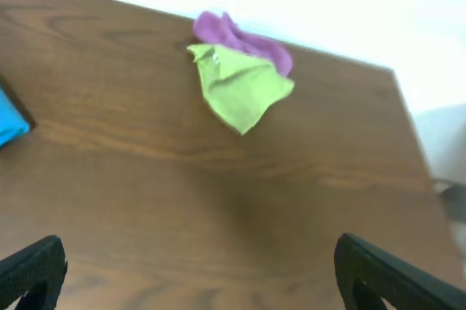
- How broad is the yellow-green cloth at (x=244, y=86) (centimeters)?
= 10.9
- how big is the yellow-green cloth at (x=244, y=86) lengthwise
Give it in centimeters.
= 18.6
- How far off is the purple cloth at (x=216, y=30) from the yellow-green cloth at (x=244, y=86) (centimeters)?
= 14.5
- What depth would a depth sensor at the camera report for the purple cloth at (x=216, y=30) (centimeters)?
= 55.1
